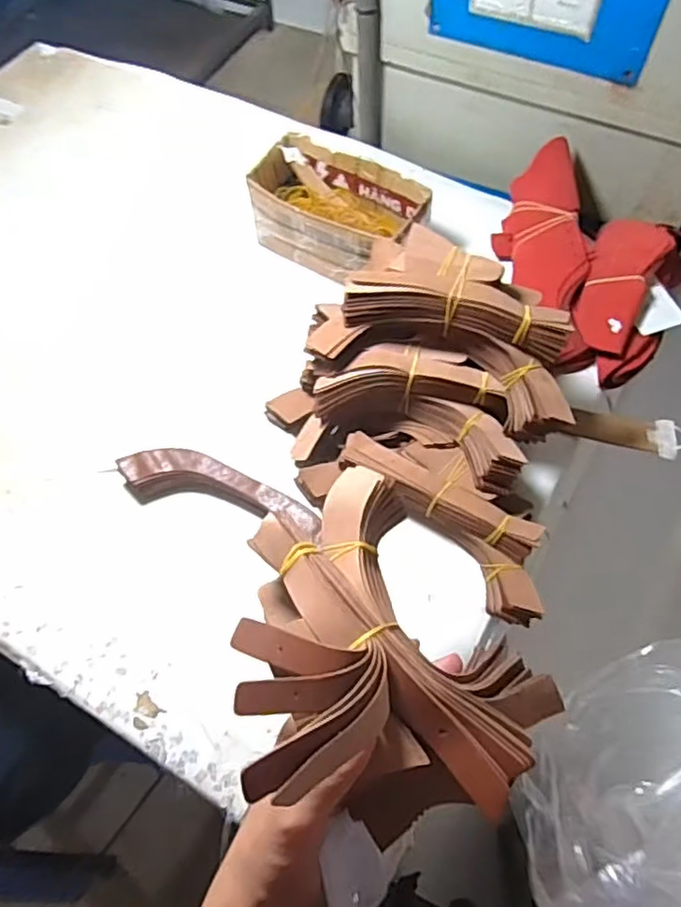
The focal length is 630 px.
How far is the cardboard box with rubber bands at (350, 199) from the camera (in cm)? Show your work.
Edge pixels: (251, 169), (400, 240)
True size ≈ 19.3 cm
Size in the image = √((400 - 251)² + (240 - 169)²) = 165 px
Depth = focal length × true size / size in the image = 630 × 19.3 / 165 = 73.7 cm
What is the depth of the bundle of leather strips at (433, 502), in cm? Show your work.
Edge pixels: (342, 451), (538, 544)
True size ≈ 19.9 cm
Size in the image = √((538 - 342)² + (544 - 451)²) = 217 px
Depth = focal length × true size / size in the image = 630 × 19.9 / 217 = 57.8 cm
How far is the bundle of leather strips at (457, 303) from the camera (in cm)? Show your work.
Edge pixels: (347, 281), (572, 327)
True size ≈ 19.8 cm
Size in the image = √((572 - 347)² + (327 - 281)²) = 230 px
Depth = focal length × true size / size in the image = 630 × 19.8 / 230 = 54.2 cm
